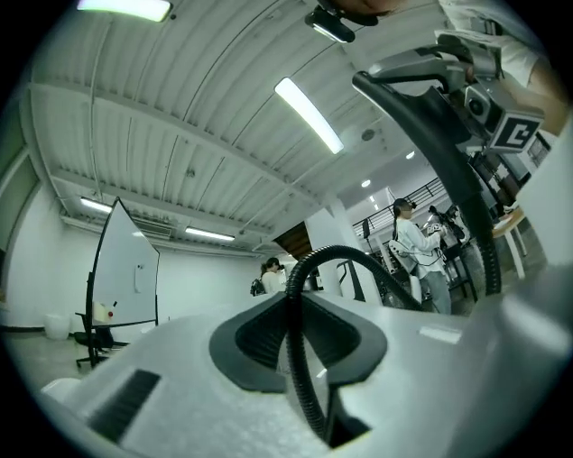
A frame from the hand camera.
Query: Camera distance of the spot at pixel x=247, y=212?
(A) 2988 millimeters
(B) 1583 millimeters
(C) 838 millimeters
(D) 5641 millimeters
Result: A
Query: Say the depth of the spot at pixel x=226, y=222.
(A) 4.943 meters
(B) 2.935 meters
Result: B
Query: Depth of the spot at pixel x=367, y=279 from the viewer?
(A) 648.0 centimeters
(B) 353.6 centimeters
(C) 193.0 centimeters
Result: C
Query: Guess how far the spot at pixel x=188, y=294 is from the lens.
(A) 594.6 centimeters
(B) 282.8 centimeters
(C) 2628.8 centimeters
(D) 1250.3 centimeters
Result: B
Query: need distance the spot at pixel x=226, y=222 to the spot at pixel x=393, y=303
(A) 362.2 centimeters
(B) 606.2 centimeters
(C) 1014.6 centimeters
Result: A
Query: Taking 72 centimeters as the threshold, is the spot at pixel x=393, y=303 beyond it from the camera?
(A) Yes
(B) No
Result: A
